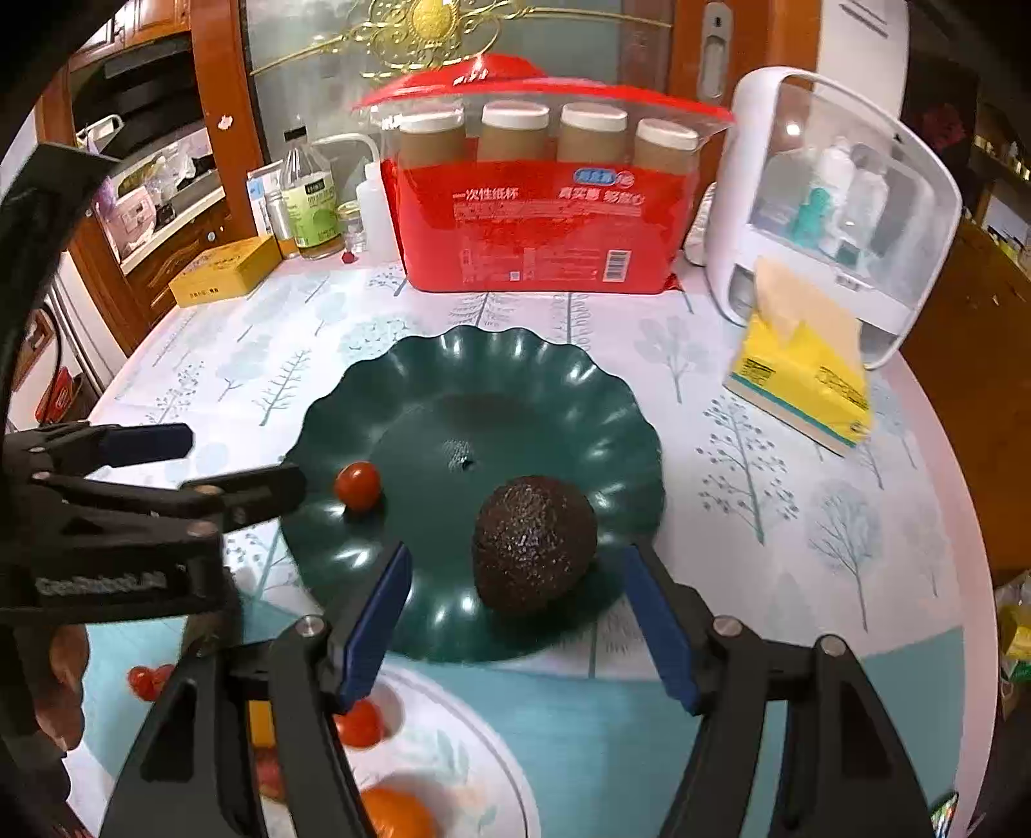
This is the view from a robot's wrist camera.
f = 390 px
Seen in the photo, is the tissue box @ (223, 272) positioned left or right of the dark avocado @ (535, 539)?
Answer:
Left.
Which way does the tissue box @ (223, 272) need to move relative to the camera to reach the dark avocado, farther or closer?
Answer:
Closer.
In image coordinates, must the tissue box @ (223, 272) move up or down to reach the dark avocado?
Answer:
Down.
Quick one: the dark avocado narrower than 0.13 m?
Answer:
Yes.
